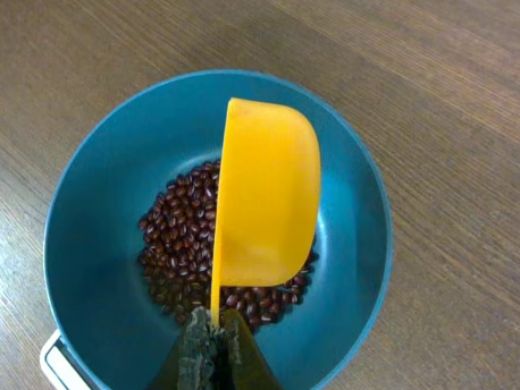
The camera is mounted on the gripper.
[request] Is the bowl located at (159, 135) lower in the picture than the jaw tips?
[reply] no
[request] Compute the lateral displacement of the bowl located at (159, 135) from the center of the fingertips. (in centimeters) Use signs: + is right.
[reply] -3.8
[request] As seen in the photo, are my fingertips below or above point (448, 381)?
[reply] above
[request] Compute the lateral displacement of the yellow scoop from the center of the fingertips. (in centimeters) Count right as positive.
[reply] 1.3
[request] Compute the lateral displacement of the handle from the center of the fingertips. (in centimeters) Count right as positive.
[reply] -11.1
